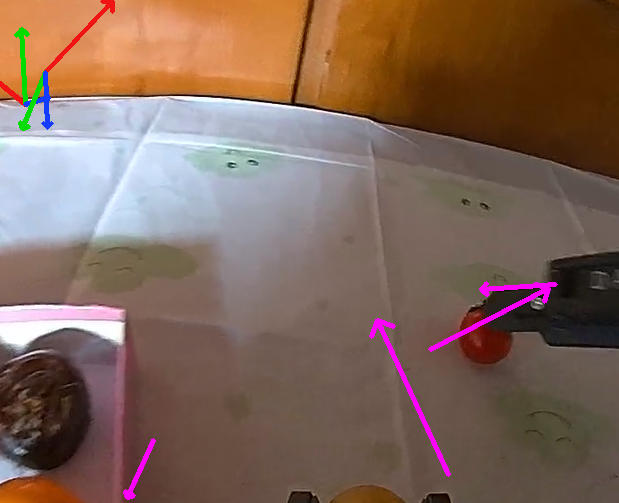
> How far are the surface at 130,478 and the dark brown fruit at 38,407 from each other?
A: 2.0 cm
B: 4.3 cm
B
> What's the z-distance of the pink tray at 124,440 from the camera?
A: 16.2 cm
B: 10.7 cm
A
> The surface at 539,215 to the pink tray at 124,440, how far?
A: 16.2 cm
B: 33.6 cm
B
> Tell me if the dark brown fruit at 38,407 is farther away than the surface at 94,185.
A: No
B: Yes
A
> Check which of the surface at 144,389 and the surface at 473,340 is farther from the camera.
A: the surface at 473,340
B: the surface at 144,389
A
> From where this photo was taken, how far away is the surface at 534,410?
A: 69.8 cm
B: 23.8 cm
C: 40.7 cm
B
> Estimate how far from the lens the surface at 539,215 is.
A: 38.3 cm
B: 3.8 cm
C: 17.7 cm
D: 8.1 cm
A
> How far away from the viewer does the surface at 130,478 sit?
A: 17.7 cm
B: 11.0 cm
A
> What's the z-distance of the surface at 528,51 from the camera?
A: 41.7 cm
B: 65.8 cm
A
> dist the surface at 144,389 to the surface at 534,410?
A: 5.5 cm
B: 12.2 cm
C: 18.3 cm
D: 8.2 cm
C
